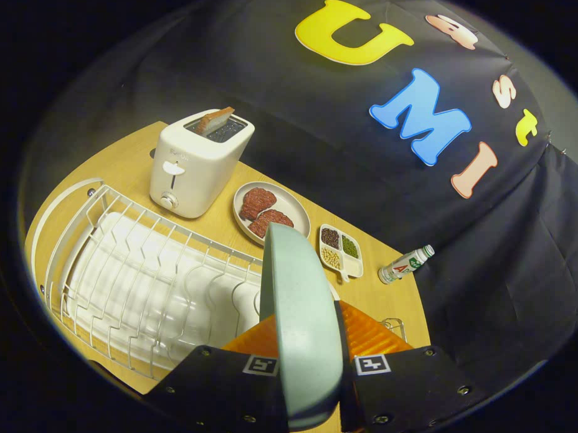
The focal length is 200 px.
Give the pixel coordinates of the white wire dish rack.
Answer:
(153,284)

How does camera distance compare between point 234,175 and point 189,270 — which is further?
point 234,175

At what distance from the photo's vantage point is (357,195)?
736mm

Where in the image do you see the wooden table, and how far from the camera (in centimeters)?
(390,297), 52.2 centimeters

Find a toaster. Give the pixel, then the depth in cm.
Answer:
(194,166), 28.5 cm

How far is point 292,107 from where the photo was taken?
0.543 m

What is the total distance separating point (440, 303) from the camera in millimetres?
771

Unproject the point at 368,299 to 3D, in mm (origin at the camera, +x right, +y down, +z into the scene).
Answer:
(203, 253, 467)

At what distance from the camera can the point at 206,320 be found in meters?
0.252

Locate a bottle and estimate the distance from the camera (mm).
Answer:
(406, 265), 481 mm

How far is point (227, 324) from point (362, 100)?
0.720m

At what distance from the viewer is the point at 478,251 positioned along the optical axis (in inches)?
27.05

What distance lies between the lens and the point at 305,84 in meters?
0.486

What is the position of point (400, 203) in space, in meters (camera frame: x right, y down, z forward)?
(0.451, -0.064, 0.740)

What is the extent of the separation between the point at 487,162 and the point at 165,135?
110.1cm

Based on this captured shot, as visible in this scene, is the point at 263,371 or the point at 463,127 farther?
the point at 463,127

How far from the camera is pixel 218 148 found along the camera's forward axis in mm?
300

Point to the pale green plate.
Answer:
[296, 304]

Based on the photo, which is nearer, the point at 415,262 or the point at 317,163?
the point at 415,262

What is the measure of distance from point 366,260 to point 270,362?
599 millimetres

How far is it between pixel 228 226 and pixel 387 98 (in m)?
0.626

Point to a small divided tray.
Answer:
(342, 251)

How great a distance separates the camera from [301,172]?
0.692m
